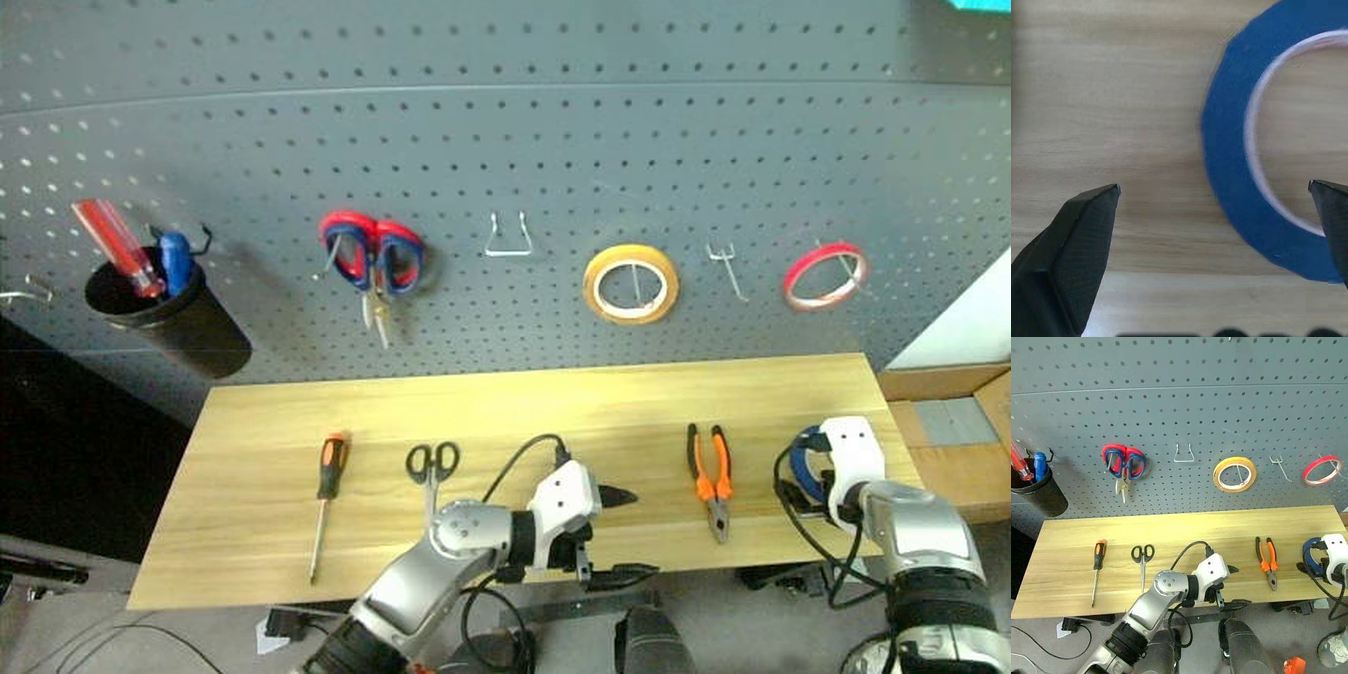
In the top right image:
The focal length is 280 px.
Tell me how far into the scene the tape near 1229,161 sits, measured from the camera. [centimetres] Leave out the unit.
11.5

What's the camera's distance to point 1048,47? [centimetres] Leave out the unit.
11.5

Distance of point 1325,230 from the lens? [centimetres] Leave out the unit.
9.3

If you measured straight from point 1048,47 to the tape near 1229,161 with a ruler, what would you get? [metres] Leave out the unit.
0.088

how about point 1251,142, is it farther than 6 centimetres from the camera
Yes.

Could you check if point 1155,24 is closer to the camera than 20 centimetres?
Yes.

